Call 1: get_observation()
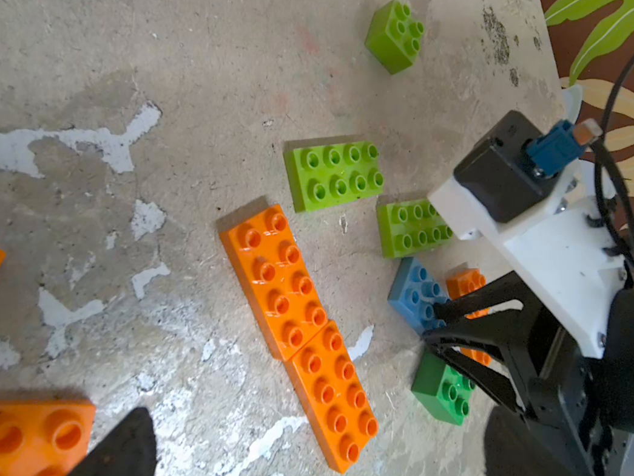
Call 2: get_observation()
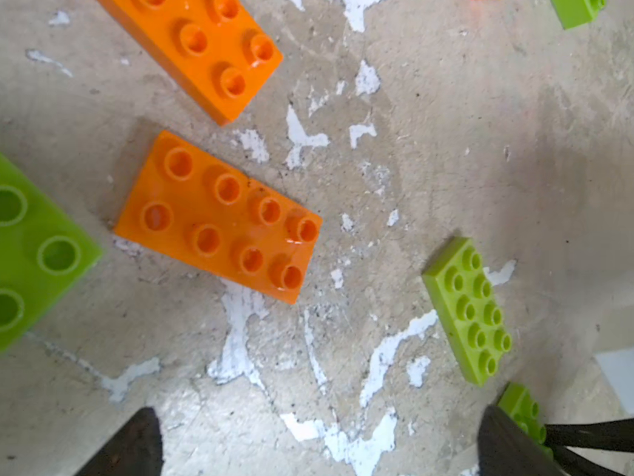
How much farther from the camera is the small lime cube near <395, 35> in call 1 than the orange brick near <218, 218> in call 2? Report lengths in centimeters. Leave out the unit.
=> 13.8
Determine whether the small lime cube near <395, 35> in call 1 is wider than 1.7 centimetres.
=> Yes
